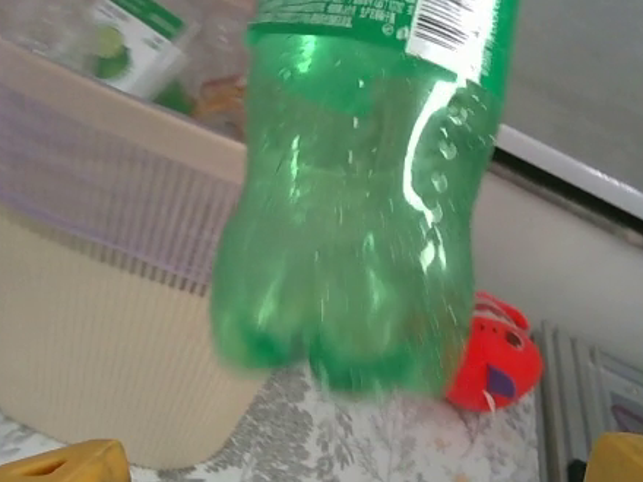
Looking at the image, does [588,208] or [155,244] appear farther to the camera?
[588,208]

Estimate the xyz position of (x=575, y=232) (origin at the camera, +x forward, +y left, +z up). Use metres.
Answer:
(0.765, -0.344, 0.011)

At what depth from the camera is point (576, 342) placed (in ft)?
2.584

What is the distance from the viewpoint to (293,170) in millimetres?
122

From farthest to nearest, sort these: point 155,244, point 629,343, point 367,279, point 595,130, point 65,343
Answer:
point 629,343
point 595,130
point 65,343
point 155,244
point 367,279

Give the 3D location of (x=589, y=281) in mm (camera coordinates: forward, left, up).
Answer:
(793, -379, -57)

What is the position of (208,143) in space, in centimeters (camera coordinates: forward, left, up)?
(24.7, 4.8, 4.1)

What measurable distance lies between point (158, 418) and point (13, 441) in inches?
4.46

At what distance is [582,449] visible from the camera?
62.5cm

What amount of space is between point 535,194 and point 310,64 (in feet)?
2.274

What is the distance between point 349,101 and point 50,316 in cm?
29.0

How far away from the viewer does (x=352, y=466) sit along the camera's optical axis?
0.502 meters

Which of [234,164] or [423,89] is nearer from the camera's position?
[423,89]

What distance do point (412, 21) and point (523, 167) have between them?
2.197ft

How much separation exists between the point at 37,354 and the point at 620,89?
65.0 centimetres

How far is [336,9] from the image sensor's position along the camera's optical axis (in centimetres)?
11.9

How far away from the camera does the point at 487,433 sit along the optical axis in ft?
1.941

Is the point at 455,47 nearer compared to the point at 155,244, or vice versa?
the point at 455,47

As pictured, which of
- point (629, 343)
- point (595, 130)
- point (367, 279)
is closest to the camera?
point (367, 279)

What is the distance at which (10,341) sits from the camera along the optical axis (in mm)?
372

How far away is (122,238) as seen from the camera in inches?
11.51

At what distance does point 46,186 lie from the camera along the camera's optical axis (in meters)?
0.281

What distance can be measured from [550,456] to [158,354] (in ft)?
1.491
